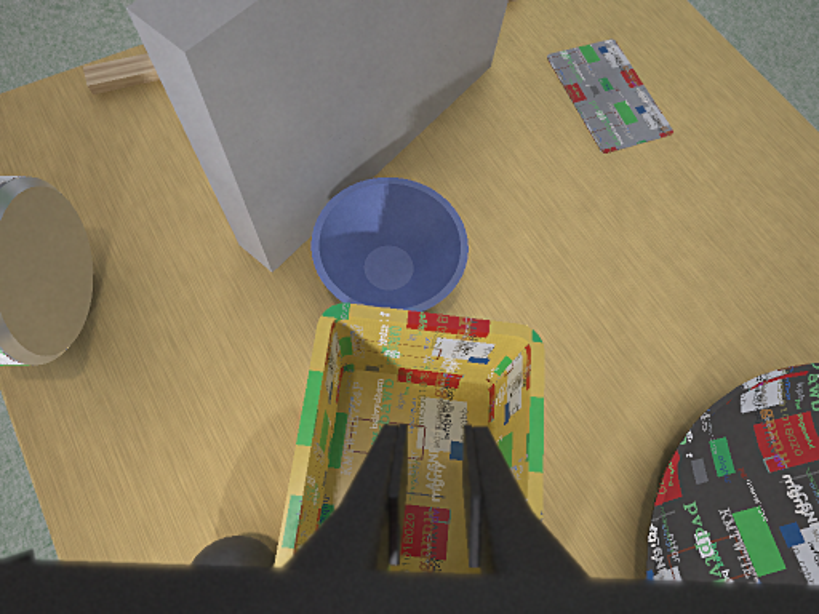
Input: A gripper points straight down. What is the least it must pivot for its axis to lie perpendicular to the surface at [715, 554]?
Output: about 0 degrees
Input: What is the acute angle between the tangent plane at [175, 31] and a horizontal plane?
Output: about 1 degree
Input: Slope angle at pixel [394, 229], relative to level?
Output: about 48 degrees
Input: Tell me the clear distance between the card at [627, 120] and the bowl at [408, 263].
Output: about 12.4 cm
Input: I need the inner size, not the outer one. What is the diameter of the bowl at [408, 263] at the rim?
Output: about 7.3 cm
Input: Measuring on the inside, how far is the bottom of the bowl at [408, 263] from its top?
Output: about 2.8 cm
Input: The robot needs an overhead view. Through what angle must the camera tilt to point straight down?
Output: about 22 degrees
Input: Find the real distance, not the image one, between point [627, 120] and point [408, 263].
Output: about 18.1 cm
